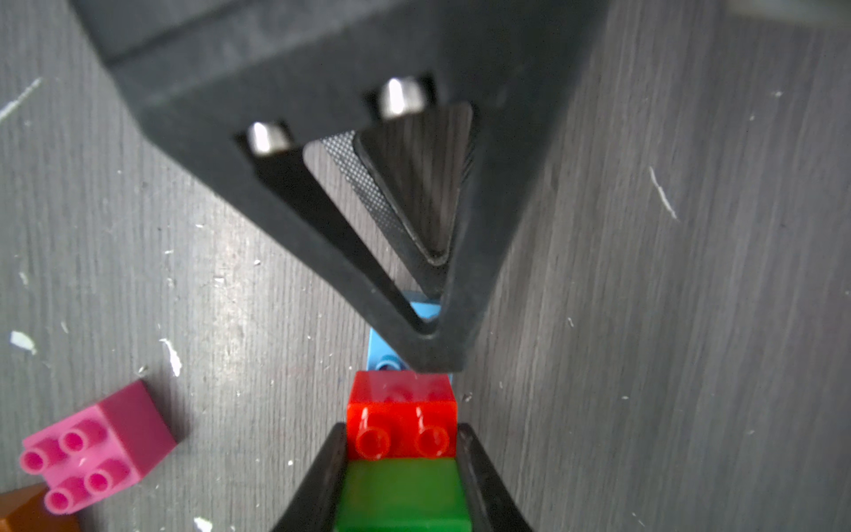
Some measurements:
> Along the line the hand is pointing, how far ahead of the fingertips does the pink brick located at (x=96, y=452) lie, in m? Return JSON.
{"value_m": 0.005}
